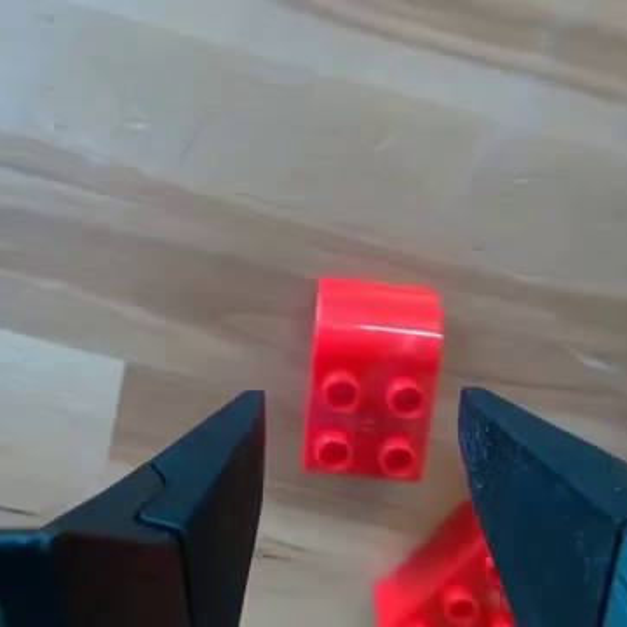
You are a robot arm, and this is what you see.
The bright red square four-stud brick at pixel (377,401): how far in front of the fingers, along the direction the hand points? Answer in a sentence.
To be level with the bright red square four-stud brick at pixel (377,401), the gripper must still advance 1.2 inches.
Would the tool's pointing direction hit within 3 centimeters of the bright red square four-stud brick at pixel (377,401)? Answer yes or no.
yes
